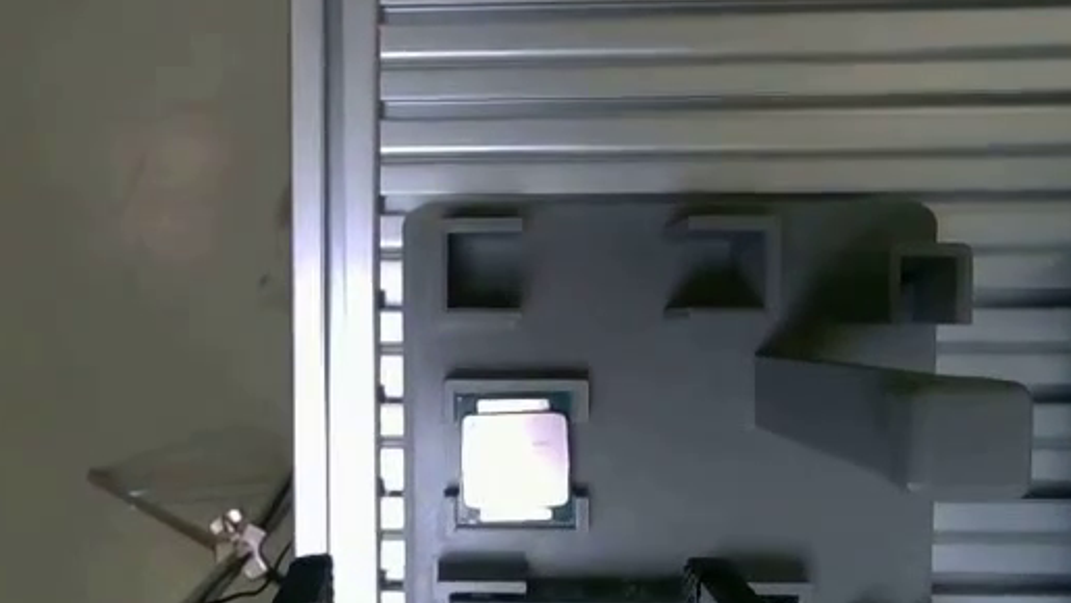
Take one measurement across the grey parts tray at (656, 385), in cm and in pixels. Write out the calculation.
Real size ≈ 20.8 cm
Opposite edges: (410, 453), (1027, 445)
Size in the image = √((1027 - 410)² + (453 - 445)²) = 617 px
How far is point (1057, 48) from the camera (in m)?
0.330
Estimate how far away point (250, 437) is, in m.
1.145
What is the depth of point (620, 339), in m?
0.331
